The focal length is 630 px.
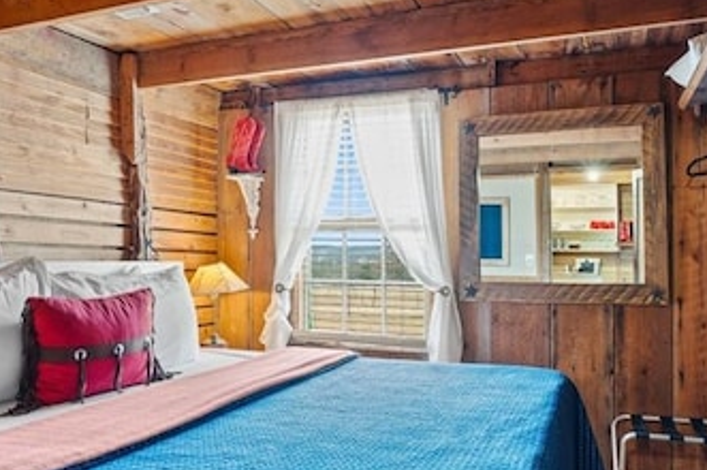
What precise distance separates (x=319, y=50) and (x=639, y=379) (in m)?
2.35

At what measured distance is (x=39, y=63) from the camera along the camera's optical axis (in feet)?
9.86

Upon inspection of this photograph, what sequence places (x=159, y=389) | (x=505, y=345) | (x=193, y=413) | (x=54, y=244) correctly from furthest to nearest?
(x=505, y=345) → (x=54, y=244) → (x=159, y=389) → (x=193, y=413)

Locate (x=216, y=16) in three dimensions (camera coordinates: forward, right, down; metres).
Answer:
(3.04, -0.65, -1.02)

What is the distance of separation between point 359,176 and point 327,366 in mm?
1604

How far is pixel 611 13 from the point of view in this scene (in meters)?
2.65

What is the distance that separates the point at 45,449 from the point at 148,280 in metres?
1.54

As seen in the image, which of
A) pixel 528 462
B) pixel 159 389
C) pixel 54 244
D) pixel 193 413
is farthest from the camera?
pixel 54 244

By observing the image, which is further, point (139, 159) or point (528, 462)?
point (139, 159)

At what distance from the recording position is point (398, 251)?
12.2 ft

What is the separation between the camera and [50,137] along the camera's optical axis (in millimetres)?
3021

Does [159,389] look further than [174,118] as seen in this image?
No

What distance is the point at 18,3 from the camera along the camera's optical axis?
101 inches

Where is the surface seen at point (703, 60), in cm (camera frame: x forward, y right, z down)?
(239, 127, -62)

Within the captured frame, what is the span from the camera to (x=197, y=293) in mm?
3750

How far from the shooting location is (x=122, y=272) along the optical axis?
9.53ft

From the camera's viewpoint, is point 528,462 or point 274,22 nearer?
point 528,462

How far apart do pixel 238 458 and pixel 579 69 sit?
2.91 m

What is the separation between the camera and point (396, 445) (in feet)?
5.01

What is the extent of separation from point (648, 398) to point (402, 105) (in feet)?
6.86

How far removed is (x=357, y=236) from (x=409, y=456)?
2.56m

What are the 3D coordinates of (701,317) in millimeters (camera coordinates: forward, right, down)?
(3201, 1754, 424)

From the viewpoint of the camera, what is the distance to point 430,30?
2939 mm
